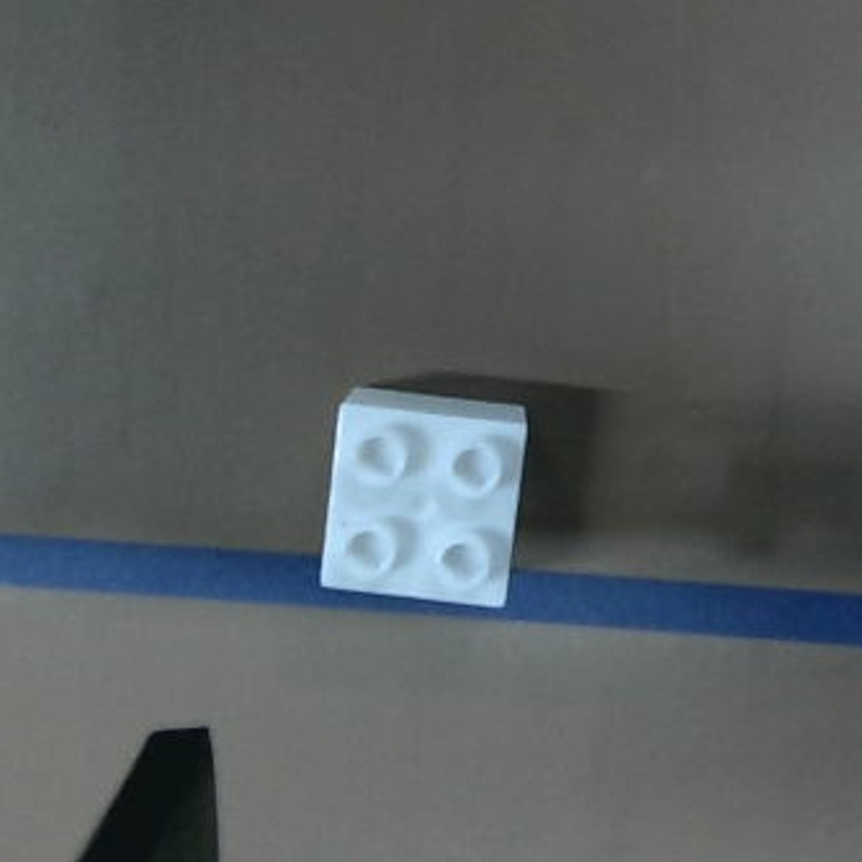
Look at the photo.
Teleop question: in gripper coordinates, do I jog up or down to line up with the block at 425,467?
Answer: Up
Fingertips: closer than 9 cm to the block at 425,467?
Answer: Yes
